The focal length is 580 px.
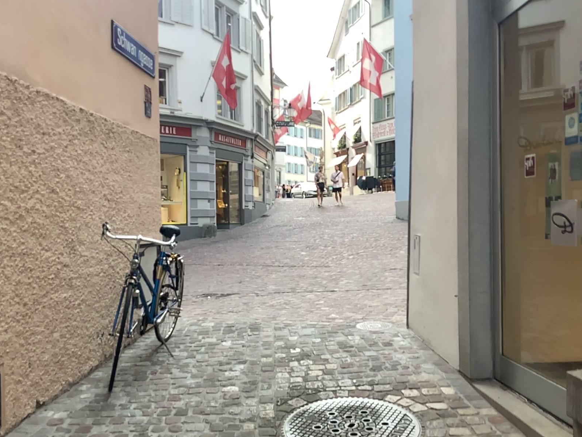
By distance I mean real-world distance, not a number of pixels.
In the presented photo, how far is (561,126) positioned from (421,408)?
1.89 meters

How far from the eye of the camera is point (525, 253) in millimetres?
3623

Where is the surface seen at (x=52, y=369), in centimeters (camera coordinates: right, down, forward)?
(-141, 89, 340)

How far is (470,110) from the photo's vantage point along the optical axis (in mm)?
3464

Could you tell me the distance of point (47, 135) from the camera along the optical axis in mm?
3378

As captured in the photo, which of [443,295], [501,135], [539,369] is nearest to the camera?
[539,369]

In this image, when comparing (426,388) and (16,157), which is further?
(426,388)

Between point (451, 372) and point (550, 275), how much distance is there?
2.81ft

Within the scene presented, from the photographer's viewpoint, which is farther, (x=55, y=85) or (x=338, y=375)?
(x=338, y=375)

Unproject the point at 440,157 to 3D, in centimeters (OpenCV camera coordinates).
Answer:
(102, -42, 400)

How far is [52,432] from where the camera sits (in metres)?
2.92

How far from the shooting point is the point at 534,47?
3643 millimetres

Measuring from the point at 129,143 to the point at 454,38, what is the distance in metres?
2.57

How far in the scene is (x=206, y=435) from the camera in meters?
2.93

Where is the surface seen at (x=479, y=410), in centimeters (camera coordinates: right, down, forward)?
(99, 101, 307)

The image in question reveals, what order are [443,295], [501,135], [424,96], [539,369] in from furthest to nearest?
[424,96], [443,295], [501,135], [539,369]

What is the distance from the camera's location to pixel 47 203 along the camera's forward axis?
11.0 feet

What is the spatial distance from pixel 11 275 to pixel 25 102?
3.09ft

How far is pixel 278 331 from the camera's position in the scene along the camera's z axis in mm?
4830

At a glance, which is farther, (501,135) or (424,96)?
(424,96)

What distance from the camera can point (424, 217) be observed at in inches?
172

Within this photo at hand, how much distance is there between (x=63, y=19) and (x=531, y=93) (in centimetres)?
292

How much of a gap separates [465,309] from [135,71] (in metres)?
3.20
